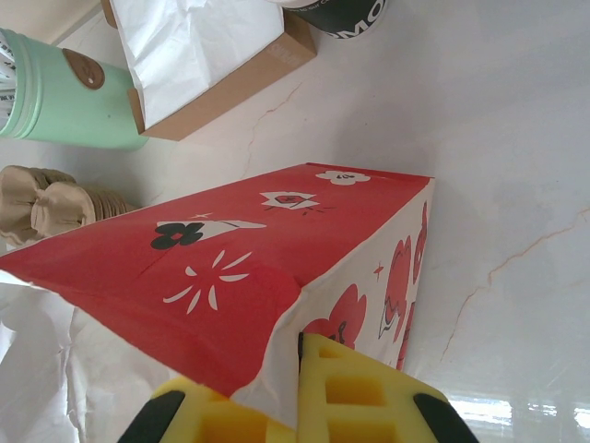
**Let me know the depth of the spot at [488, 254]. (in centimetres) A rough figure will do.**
Roughly 28 cm.

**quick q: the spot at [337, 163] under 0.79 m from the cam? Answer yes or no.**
Yes.

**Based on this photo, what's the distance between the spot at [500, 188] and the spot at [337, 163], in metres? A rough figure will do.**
Roughly 0.14 m.

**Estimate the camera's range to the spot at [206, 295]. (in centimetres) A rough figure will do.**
Roughly 8 cm.

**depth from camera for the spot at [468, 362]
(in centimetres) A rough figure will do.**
Roughly 30 cm.

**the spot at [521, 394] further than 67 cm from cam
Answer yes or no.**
No.

